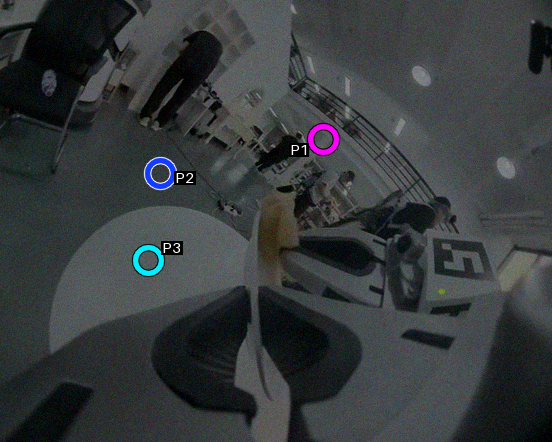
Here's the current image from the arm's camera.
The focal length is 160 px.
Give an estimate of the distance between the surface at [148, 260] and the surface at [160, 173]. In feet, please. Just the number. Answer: 4.9
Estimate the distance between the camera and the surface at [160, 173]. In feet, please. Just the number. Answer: 4.2
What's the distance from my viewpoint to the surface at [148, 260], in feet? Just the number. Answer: 0.7
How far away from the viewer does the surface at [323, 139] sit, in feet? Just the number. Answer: 15.5
